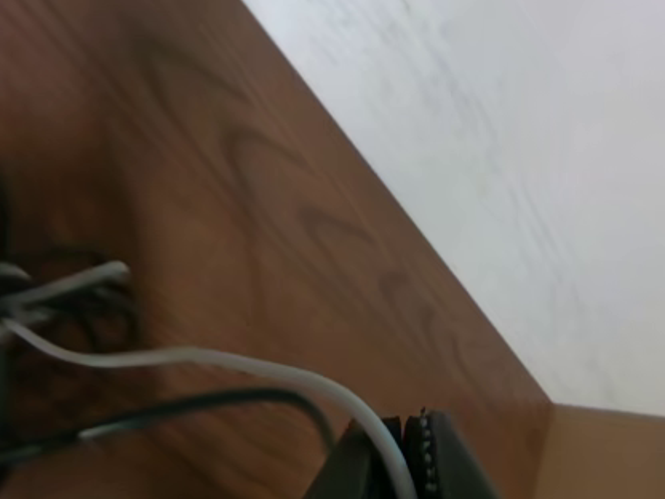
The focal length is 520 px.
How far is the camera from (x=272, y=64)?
481mm

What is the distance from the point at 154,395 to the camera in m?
0.39

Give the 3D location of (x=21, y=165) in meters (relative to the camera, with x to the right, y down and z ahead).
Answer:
(-0.184, -0.050, 0.338)

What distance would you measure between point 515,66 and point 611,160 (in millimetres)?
126

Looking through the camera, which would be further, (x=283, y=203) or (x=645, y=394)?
(x=645, y=394)

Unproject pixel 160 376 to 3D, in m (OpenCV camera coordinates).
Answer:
(-0.123, 0.092, 0.395)

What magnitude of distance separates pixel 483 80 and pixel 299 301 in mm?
255

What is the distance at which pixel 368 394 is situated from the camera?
1.837ft

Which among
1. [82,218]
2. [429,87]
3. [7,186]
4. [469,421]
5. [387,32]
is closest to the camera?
[7,186]

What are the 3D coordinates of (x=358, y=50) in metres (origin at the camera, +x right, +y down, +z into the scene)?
(0.024, -0.172, 0.450)

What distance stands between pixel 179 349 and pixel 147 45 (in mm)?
223

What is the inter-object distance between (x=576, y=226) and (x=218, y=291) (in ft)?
1.19

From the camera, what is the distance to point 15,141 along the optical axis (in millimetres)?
337

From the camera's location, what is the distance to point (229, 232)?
0.44 meters

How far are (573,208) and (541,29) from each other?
205mm

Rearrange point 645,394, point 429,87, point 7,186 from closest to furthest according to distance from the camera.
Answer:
point 7,186 → point 429,87 → point 645,394

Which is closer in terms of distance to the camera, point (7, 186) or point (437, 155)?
point (7, 186)

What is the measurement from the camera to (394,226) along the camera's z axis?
0.60 m

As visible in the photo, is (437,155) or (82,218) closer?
(82,218)

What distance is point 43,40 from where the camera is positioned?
349 mm

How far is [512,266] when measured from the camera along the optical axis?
2.060 feet

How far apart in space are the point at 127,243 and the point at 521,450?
73.6cm

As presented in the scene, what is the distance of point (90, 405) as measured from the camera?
36.0 cm
